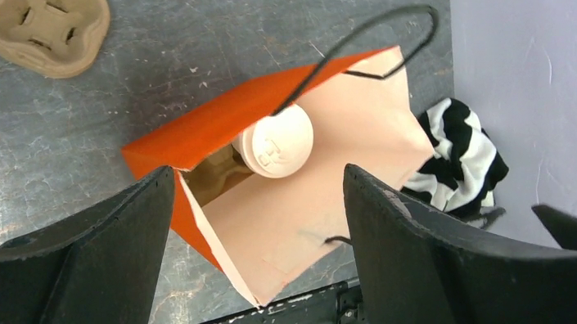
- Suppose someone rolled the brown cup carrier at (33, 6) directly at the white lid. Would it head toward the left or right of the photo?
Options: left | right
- right
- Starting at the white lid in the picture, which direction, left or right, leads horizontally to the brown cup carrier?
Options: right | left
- left
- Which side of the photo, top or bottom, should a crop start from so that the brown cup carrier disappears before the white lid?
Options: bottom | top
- top
